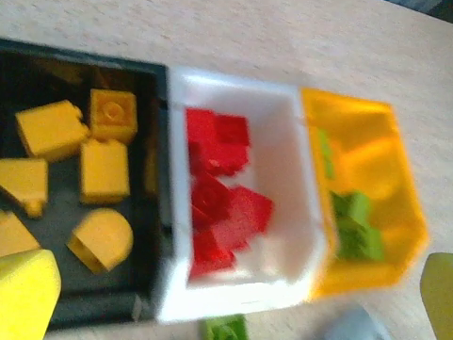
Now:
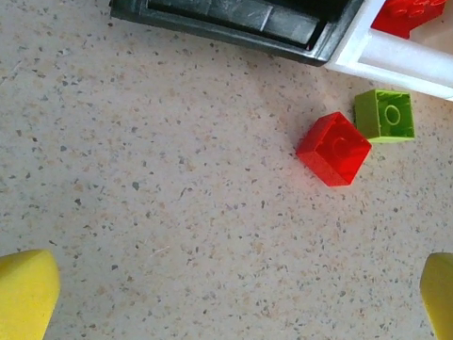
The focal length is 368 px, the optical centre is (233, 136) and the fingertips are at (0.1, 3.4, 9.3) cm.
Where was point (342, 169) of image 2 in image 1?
out of view
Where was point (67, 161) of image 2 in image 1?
out of view
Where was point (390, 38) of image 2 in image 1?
[208, 284]
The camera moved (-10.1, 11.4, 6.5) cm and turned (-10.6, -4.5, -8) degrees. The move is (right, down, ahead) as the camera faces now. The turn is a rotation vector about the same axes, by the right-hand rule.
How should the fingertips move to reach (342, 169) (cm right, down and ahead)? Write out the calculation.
Match in image 1: out of view, so can't triangulate
Depth by eye ≈ 21.0 cm
Right of the camera = (x - centre x) · depth / focal length = (342 - 233) · 21.0 / 368 = 6.2 cm
Down from the camera = (y - centre y) · depth / focal length = (169 - 136) · 21.0 / 368 = 1.9 cm
From the fingertips = (right, down, depth) - fingertips = (6.2, 1.9, 21.0) - (0.1, 3.4, 9.3) = (6.1, -1.5, 11.7) cm
Between the fingers? no
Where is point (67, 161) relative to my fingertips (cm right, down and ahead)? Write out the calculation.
Match in image 1: out of view, so can't triangulate
Depth by eye ≈ 17.4 cm
Right of the camera = (x - centre x) · depth / focal length = (67 - 233) · 17.4 / 368 = -7.8 cm
Down from the camera = (y - centre y) · depth / focal length = (161 - 136) · 17.4 / 368 = 1.2 cm
From the fingertips = (right, down, depth) - fingertips = (-7.8, 1.2, 17.4) - (0.1, 3.4, 9.3) = (-7.9, -2.2, 8.1) cm
Between the fingers? no
